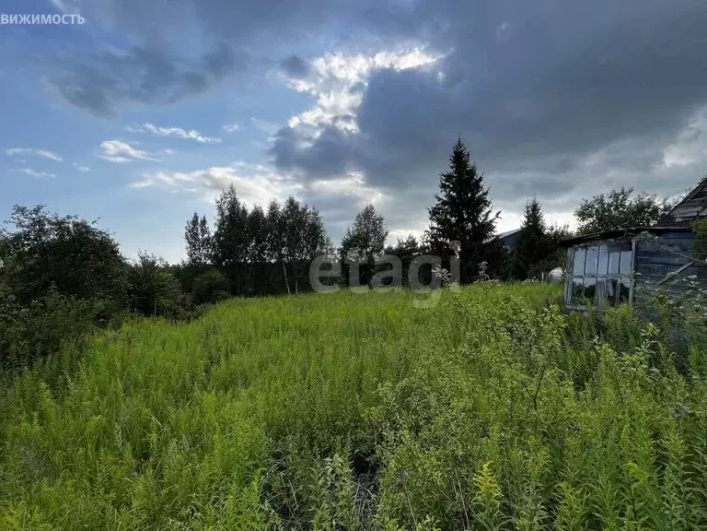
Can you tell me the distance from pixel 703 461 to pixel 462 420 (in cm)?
126

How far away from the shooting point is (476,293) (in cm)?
985

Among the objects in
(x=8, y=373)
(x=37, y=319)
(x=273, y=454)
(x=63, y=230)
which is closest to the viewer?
(x=273, y=454)

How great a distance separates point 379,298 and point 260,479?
33.2ft

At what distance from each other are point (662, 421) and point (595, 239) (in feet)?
22.6

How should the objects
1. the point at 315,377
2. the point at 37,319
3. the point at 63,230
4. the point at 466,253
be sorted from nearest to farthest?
the point at 315,377, the point at 37,319, the point at 63,230, the point at 466,253

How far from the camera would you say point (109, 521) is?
7.62 ft

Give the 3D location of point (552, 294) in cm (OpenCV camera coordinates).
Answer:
(579, 84, 1081)

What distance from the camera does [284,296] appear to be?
1983cm

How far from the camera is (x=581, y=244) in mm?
8756

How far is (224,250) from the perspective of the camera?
25.6 metres

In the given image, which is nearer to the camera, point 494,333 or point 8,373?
point 494,333

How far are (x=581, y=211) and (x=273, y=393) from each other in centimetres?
2935

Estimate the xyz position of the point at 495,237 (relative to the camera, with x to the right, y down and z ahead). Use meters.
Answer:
(8.11, -1.59, 21.43)

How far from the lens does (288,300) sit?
15115mm

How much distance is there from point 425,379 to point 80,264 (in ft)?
34.5

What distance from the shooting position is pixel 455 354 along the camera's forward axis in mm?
4088

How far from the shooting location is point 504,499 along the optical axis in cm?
206

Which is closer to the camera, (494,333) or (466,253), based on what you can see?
(494,333)

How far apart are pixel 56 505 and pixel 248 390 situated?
6.27ft

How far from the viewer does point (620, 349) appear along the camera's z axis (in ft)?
16.9

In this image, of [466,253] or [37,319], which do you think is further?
[466,253]

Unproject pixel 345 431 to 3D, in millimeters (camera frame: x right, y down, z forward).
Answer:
(-60, 1551, 3645)
